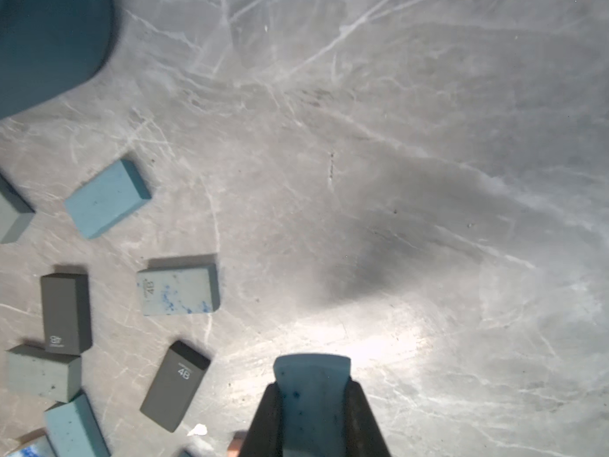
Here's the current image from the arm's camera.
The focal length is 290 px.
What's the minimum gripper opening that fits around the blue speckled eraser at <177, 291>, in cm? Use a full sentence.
The real width of the blue speckled eraser at <177, 291> is roughly 2.4 centimetres.
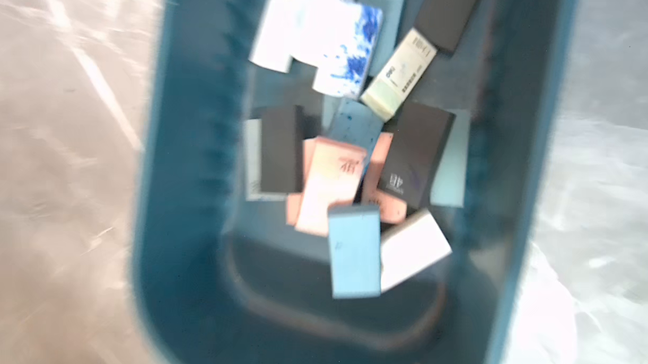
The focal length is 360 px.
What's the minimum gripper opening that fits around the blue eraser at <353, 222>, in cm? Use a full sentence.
The real width of the blue eraser at <353, 222> is roughly 2.4 centimetres.
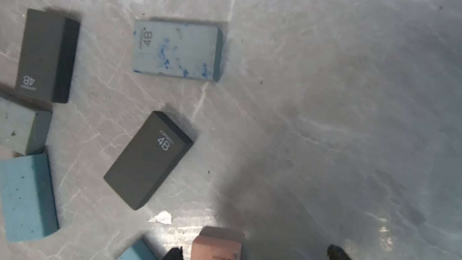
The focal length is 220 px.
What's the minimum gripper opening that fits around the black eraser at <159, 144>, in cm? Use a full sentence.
The real width of the black eraser at <159, 144> is roughly 2.6 centimetres.
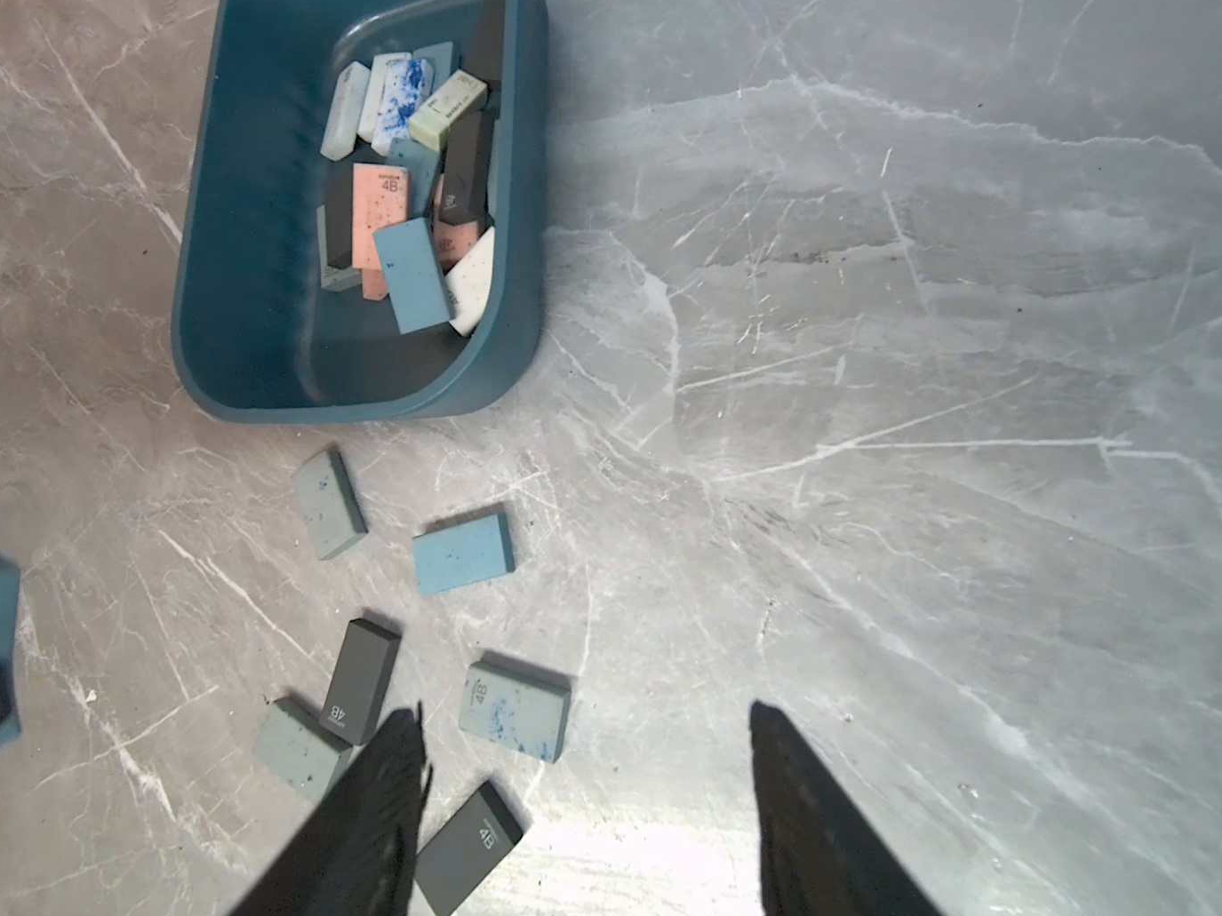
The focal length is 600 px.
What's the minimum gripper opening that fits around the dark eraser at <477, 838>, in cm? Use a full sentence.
The real width of the dark eraser at <477, 838> is roughly 2.5 centimetres.
